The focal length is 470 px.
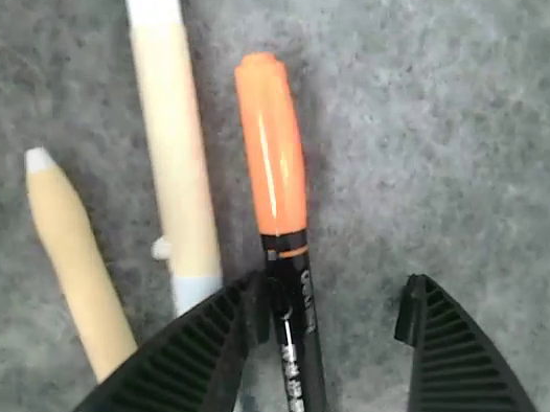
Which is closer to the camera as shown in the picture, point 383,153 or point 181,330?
point 181,330

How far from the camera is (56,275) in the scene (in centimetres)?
12.4

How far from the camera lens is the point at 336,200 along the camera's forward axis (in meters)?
0.123

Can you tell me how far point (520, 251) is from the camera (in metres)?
0.125

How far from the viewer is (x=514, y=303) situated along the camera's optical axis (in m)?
0.126

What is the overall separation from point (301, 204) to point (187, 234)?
2.8cm

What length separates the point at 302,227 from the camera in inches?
4.48

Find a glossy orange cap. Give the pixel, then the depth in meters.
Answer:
(273, 168), 0.108 meters

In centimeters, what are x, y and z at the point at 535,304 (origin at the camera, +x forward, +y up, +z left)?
(12.6, -2.7, -7.2)

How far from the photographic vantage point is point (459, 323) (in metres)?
0.101

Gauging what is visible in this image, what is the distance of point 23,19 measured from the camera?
117mm

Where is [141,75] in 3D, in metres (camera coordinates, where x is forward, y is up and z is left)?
(0.108, 0.029, 0.030)

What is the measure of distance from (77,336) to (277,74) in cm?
8.4

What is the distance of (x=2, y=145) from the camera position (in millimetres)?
120

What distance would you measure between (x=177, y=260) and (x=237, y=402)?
0.041 meters

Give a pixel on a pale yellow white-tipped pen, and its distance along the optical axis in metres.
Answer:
[64, 243], 0.115 metres

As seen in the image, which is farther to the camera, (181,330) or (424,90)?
(424,90)

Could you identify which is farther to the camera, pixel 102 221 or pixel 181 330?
pixel 102 221

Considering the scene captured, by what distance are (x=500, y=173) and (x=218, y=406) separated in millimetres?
91
